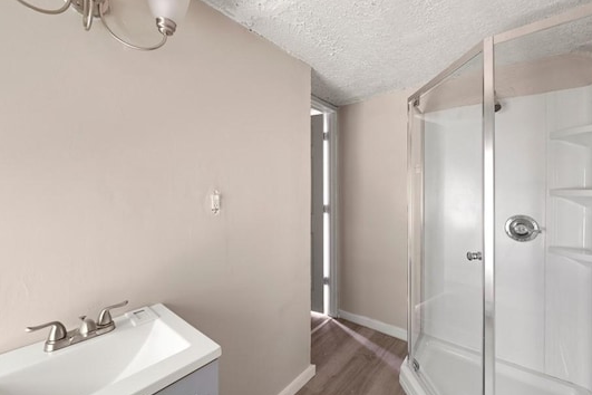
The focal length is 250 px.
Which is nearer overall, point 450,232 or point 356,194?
point 450,232

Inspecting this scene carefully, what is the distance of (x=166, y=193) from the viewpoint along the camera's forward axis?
3.61 feet

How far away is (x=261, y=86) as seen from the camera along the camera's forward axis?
1.47 metres

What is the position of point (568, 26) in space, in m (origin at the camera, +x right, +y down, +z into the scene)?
(1.48, -0.93, 1.24)

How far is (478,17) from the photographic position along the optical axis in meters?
1.22

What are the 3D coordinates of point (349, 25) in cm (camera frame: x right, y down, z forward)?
(30, -92, 134)

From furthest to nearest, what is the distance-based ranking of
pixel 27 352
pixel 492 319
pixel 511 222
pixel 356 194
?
pixel 356 194 > pixel 511 222 > pixel 492 319 > pixel 27 352

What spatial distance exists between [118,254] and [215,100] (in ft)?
2.52

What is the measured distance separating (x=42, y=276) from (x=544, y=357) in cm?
257

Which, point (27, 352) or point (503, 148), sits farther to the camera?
point (503, 148)

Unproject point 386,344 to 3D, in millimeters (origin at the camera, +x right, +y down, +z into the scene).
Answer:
(808, 1288, 2138)

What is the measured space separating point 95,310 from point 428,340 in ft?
6.64

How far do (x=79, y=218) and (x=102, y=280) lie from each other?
0.23 meters

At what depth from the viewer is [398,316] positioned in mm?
2226

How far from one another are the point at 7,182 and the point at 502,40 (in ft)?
6.14

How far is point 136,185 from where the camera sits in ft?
3.37

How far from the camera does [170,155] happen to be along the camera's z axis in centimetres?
111

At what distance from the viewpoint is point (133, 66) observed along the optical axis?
1021 millimetres

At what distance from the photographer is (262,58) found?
1.48 metres

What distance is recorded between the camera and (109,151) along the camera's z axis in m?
0.97

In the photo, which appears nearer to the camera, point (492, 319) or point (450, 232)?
point (492, 319)

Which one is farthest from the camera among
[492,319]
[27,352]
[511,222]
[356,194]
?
[356,194]

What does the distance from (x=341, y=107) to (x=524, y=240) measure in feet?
6.32
